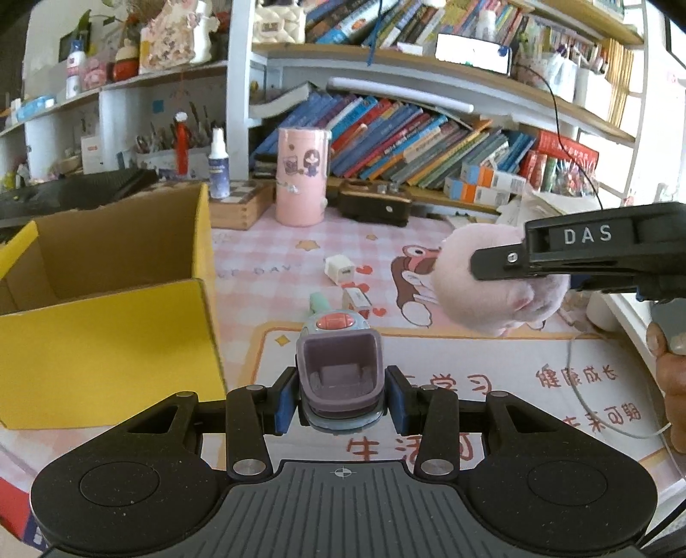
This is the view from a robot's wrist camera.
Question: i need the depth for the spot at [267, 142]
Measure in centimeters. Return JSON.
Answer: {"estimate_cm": 61.8}

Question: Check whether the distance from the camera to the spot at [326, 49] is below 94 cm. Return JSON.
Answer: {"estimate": true}

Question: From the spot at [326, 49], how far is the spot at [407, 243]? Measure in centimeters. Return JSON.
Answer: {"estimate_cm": 39.2}

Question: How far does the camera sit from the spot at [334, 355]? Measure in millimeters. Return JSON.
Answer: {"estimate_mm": 130}

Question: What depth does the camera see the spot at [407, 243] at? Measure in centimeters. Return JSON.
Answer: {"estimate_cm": 50.4}

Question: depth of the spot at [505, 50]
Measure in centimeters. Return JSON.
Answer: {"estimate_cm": 42.7}

